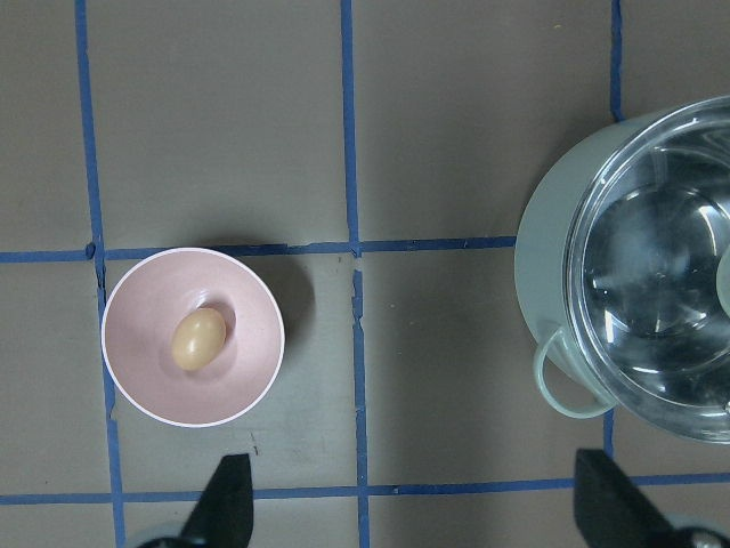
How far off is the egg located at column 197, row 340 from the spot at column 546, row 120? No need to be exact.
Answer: Just about 371 mm.
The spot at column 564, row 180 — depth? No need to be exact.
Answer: It's about 405 mm away.
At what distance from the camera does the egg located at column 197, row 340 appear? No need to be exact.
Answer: Close to 465 mm.
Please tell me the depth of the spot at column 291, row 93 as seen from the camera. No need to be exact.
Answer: It's about 477 mm away.
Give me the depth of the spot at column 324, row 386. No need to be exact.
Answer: The camera is 503 mm from the spot at column 324, row 386.
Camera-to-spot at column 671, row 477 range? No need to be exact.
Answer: Roughly 513 mm from the viewpoint.
